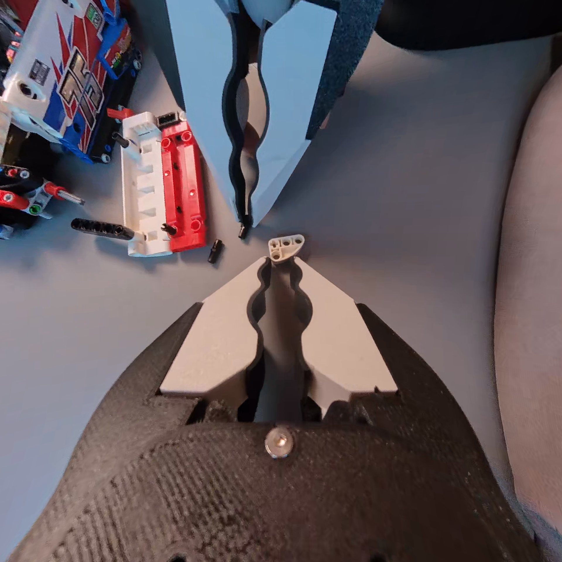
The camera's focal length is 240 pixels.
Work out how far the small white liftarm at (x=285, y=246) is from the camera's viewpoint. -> 5.9 inches
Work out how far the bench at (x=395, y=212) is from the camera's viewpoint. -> 6.4 inches
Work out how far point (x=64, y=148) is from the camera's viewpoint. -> 6.3 inches
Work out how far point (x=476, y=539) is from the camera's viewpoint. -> 1.5 inches
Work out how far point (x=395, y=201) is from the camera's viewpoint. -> 6.5 inches
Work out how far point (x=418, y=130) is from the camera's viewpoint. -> 6.9 inches
